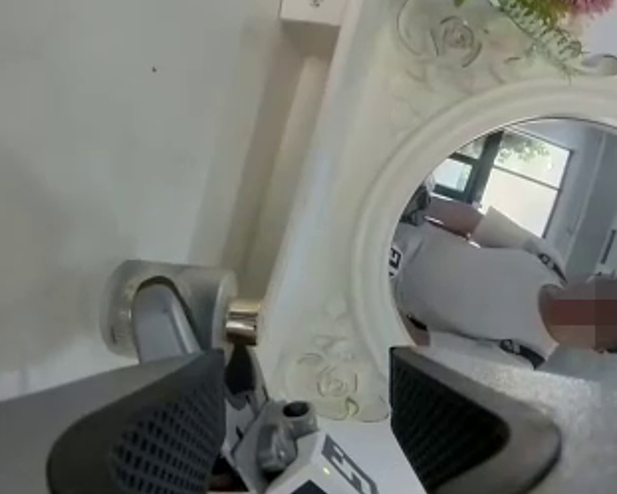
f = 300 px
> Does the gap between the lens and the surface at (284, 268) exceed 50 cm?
No
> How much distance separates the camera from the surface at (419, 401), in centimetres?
7.9
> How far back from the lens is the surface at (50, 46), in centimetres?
9.5
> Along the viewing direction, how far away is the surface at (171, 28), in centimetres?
15.5
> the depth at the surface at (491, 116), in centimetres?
30.0
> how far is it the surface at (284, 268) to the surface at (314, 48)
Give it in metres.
0.253
